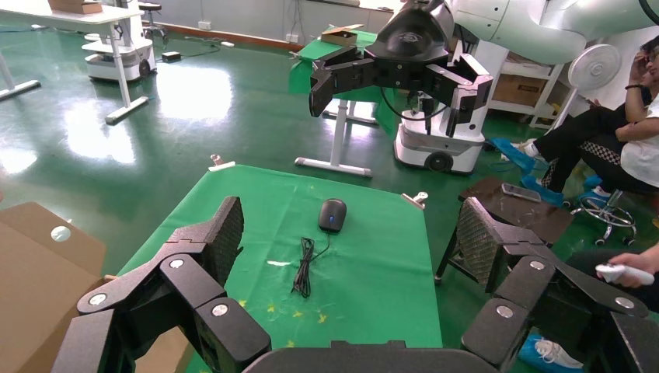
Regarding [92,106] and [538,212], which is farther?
[92,106]

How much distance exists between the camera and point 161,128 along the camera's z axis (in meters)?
2.617

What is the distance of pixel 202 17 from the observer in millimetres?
4682

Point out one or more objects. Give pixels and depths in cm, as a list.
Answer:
- mouse (331, 215): 75.9 cm

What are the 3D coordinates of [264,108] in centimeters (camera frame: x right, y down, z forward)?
(-60.9, -76.4, 313.7)

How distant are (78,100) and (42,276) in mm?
3151

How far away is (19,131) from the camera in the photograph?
2389mm

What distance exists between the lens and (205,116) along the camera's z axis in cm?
286.9

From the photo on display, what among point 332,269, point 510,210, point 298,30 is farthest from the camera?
point 298,30

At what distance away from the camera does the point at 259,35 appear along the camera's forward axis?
4.743 m

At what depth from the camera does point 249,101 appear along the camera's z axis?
324.6 cm

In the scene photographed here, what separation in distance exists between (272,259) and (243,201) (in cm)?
20.5

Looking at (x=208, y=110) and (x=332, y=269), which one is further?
(x=208, y=110)

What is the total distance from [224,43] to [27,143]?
3233 mm

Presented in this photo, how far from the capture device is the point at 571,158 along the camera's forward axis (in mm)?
2320

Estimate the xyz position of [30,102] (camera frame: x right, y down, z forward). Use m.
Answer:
(-2.489, -0.729, 2.784)

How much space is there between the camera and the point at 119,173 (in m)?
2.086

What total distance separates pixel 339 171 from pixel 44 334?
2.038 metres
